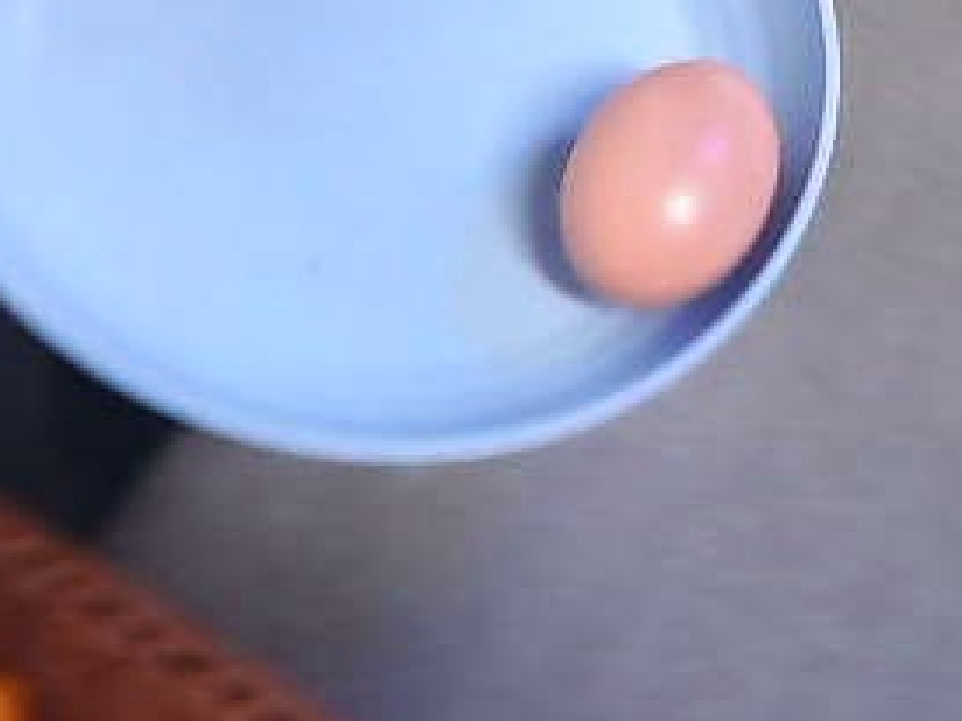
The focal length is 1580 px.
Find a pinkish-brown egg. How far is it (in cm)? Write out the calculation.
Location: (676, 159)
Edges: (669, 64), (669, 302)
Span in the image = 302 − 64 = 238 px
Actual span ≈ 5.1 cm
Distance from the camera = focal length × actual span ÷ span in the image = 1580 × 5.1 ÷ 238 = 33.9 cm
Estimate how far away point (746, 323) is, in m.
0.44
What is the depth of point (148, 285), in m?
0.34
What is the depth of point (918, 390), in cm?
44.4
